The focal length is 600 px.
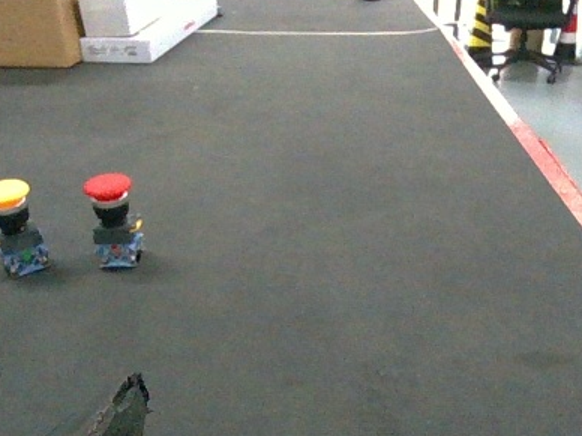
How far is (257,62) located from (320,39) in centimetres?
25.0

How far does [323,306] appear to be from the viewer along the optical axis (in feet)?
1.58

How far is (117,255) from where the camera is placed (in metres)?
0.53

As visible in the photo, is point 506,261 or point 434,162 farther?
point 434,162

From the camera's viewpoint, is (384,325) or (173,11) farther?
(173,11)

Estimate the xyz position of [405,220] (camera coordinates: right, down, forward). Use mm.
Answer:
(119, 4, 620)

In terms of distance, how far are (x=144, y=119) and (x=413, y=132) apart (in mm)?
397

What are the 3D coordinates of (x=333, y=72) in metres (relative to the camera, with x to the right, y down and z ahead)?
(0.080, -0.269, 1.136)

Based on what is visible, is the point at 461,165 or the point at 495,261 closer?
the point at 495,261

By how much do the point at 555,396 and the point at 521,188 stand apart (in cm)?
35.8

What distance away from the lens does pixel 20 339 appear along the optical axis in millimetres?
454

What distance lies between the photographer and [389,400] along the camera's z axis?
38.5 cm

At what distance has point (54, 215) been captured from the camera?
0.64 metres

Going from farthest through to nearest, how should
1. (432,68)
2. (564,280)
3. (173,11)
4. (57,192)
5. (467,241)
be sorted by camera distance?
(173,11)
(432,68)
(57,192)
(467,241)
(564,280)

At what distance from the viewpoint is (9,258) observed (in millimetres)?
519

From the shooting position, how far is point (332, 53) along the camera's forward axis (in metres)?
1.27

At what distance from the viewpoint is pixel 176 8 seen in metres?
1.47

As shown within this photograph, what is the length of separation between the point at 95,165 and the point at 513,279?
0.51 m

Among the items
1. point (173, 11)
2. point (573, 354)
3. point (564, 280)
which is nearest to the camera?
point (573, 354)

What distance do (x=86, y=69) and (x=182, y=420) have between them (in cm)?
94.4

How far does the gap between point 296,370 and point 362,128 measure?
526mm

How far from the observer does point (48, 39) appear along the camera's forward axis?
115.7cm

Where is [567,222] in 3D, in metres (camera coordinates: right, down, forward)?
(0.288, 0.005, 0.610)
